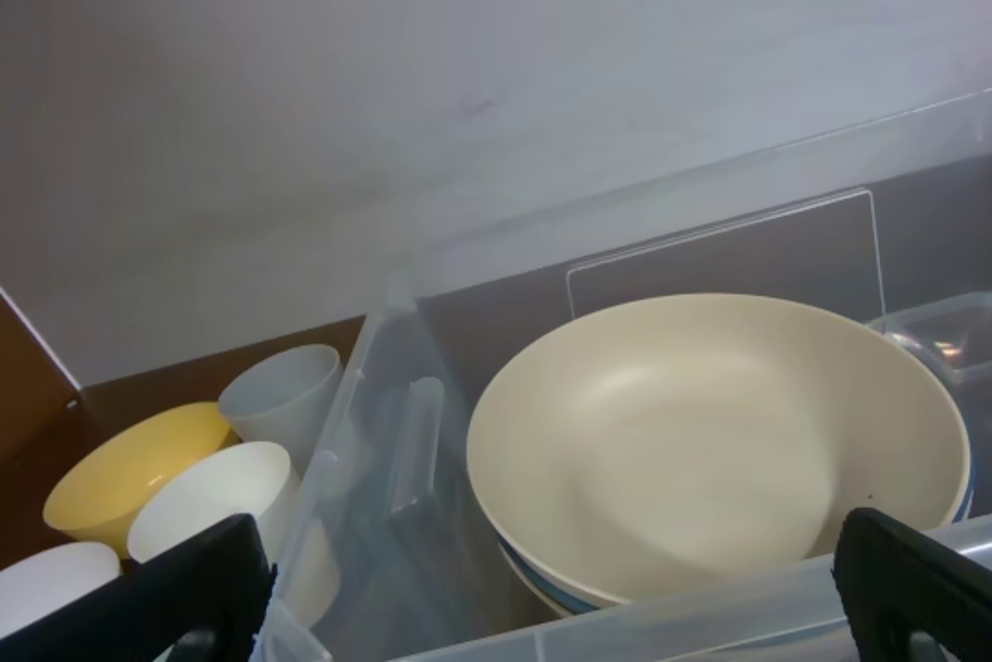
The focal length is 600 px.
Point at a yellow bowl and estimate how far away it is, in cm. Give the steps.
Location: (98, 499)
Endpoints: (75, 537), (201, 403)
Size in the image = sqrt((201 - 75)^2 + (537 - 403)^2) = 184 px
True size ≈ 11.6 cm
Depth = focal length * true size / size in the image = 600 * 11.6 / 184 = 37.8 cm
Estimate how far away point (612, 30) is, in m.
0.53
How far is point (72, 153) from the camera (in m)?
0.55
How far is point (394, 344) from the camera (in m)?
0.29
